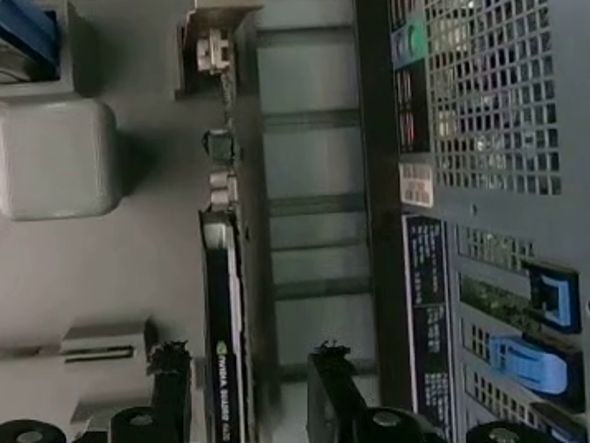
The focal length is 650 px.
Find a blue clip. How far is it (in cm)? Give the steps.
Pixel: (536, 367)
Edges: (489, 346), (567, 383)
Size in pixels = √((567 - 489)² + (383 - 346)²) = 86 px
True size ≈ 2.5 cm
Depth = focal length · true size / size in pixels = 650 · 2.5 / 86 = 18.9 cm
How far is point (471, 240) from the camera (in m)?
0.26
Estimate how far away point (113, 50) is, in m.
0.30
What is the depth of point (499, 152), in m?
0.20
